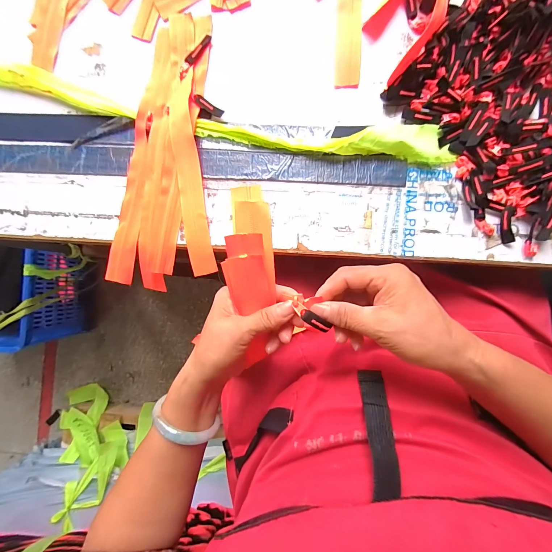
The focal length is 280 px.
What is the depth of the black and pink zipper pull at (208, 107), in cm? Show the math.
Endpoints: (193, 97), (221, 117)
Actual size: about 4.6 cm
Size in pixels = sqrt((221 - 193)^2 + (117 - 97)^2) = 34 px
Distance = focal length * actual size / size in pixels = 280 * 4.6 / 34 = 37.9 cm
